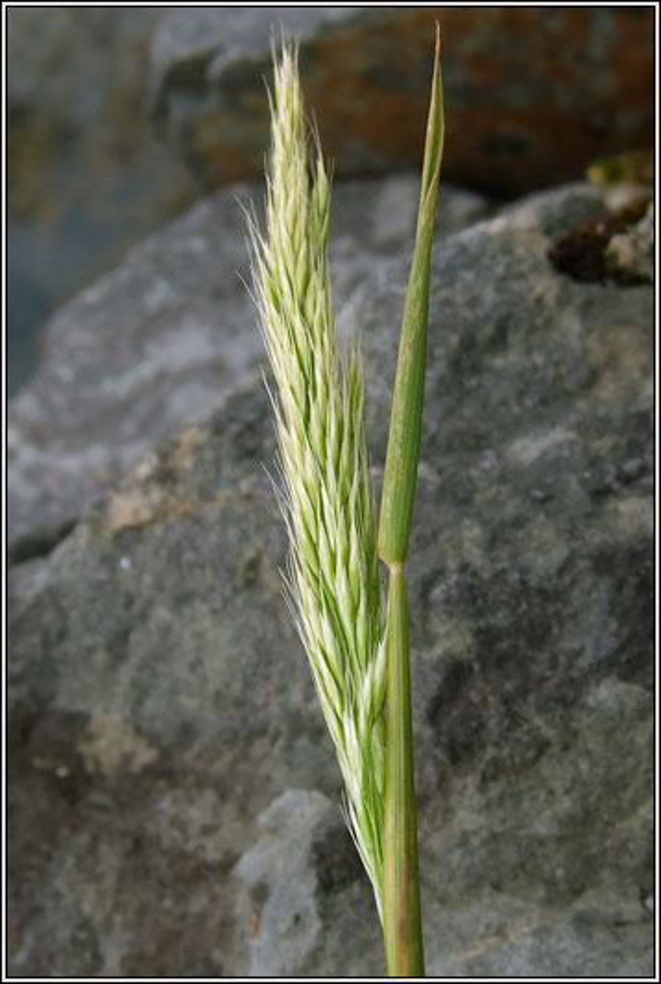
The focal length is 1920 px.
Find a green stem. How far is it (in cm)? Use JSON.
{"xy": [399, 796], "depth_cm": 24.5}
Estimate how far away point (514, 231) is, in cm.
34.6
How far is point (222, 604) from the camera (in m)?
0.33
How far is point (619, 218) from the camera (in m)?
0.35
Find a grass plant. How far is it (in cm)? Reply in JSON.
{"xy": [346, 501], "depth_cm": 25.0}
